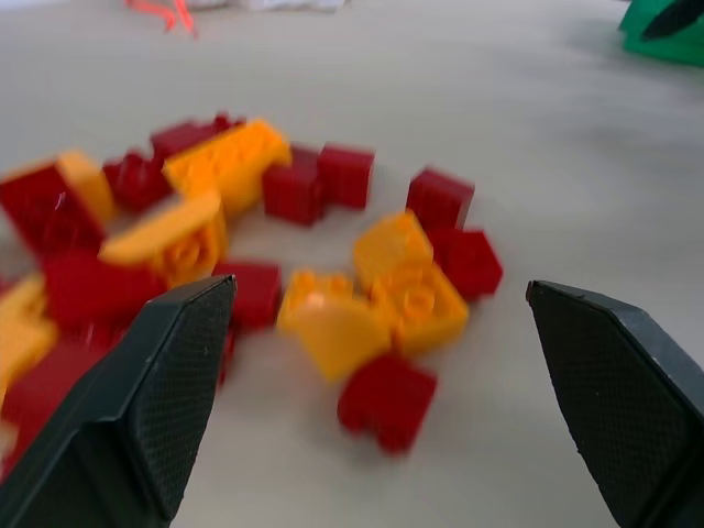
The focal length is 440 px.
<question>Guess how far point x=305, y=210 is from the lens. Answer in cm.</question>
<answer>Roughly 23.8 centimeters from the viewpoint.</answer>
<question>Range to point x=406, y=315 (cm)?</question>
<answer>Its depth is about 17.1 centimeters.</answer>
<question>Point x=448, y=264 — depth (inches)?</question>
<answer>7.7 inches from the camera.</answer>
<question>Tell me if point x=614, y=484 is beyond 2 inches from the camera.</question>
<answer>Yes</answer>
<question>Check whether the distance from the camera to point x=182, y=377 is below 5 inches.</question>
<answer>Yes</answer>
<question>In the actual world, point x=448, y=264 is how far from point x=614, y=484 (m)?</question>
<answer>Close to 0.131 meters.</answer>
